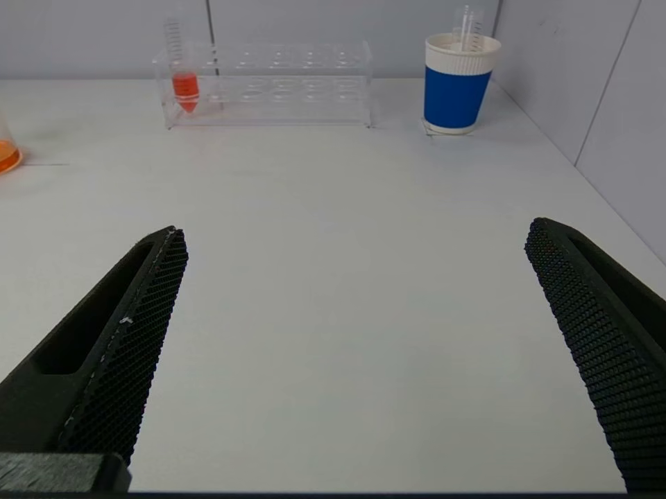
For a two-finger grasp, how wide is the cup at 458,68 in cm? 6.3cm
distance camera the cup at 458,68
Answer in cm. 44.9cm
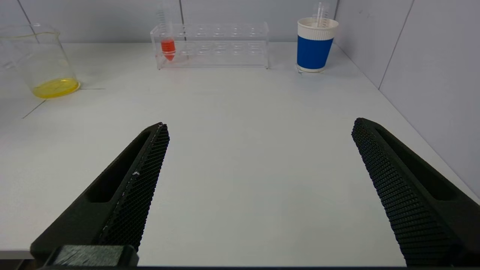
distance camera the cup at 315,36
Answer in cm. 44.9cm
